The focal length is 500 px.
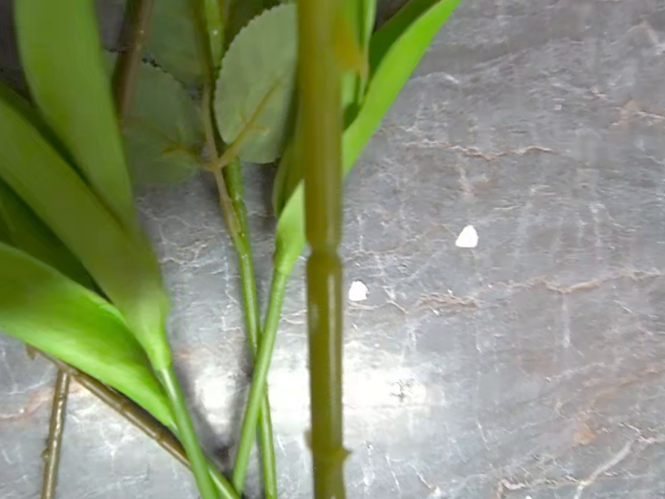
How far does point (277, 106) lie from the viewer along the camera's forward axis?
149 mm

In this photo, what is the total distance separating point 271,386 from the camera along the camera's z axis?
0.602 feet

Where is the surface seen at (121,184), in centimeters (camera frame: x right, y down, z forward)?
(-5.7, -1.6, 13.4)

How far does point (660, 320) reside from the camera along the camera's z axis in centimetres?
23.7

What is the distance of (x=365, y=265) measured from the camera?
0.18 m

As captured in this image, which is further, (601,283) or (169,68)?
(601,283)

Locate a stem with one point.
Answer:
(322, 213)

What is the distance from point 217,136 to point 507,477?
0.19 metres

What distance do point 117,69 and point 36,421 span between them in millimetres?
108

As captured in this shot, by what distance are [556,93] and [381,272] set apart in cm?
9.4

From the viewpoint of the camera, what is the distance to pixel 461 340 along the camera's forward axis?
20.5cm

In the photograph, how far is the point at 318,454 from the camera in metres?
0.08

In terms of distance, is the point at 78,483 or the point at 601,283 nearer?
the point at 78,483

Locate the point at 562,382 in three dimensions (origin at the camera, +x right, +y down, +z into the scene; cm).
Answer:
(10.5, 5.7, 22.6)

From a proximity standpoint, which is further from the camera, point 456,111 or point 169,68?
point 456,111

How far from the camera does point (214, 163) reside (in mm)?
153

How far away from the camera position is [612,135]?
207mm

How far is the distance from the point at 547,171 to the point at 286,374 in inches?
5.00
